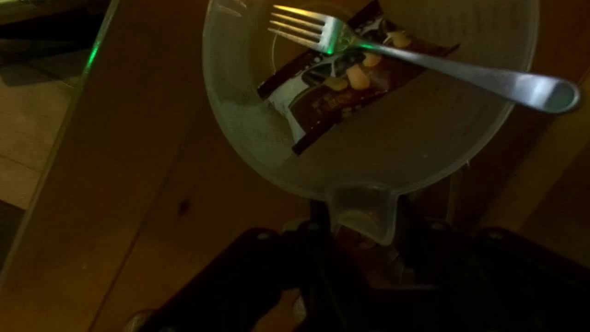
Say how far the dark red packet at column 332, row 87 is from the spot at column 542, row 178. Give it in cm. The real-world distance between the dark red packet at column 332, row 87 and the spot at column 542, row 178 is approximately 26.9 centimeters.
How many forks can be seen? There is one fork.
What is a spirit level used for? A spirit level is used to check whether a surface is perfectly horizontal or vertical.
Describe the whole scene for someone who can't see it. The camera looks down in low light at a wooden surface, where a rounded, see-through plastic container holds a dark reddish packet, with a metal fork lying over it. Dark gripper parts show at the bottom of the view. Pale floor tiles are visible beyond the edge of the wood on the left.
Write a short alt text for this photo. A dimly lit view from above of a translucent plastic container on a wooden surface, with a fork and a wrapped packet.
